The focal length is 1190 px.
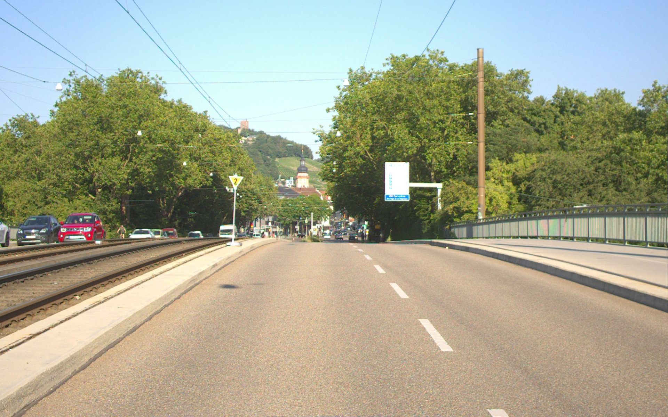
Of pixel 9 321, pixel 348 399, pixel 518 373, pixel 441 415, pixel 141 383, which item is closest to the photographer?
pixel 441 415

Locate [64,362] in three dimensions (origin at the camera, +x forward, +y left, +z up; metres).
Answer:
(9.37, 2.10, -1.24)

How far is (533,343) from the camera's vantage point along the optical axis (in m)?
12.0

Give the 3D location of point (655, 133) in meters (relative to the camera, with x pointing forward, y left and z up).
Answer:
(76.74, -20.85, 4.53)

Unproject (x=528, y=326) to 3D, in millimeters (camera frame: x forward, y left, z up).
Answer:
(13589, -2238, -1383)

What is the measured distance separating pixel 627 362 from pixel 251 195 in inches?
897

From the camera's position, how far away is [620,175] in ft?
253

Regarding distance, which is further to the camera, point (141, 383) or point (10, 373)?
point (141, 383)

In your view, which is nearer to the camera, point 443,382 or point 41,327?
point 443,382

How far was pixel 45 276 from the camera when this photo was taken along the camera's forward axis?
2038cm

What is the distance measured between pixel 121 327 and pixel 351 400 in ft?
12.6

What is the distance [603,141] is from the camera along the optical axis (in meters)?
79.7

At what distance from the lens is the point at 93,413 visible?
26.7 ft

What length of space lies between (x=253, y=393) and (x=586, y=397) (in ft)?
8.24

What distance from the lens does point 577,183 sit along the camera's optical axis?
76.6 m

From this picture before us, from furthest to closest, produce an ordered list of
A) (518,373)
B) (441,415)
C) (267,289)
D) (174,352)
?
(267,289), (174,352), (518,373), (441,415)

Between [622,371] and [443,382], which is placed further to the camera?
[622,371]

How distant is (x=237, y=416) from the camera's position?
8.03m

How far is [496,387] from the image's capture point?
368 inches

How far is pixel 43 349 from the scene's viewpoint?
10064 mm

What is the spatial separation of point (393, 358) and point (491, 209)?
60396mm

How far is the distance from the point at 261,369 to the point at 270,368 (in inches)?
2.9

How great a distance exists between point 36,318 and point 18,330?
55.9 inches
